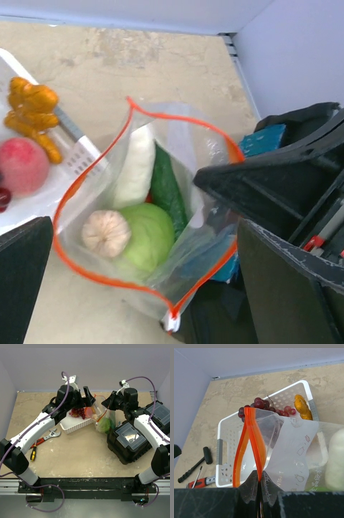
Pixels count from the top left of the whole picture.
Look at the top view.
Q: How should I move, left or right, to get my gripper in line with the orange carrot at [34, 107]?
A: left
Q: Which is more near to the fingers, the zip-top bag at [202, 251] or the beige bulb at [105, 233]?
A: the zip-top bag
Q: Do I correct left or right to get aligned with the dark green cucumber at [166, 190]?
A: right
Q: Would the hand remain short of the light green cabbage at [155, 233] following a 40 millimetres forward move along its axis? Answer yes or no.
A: yes
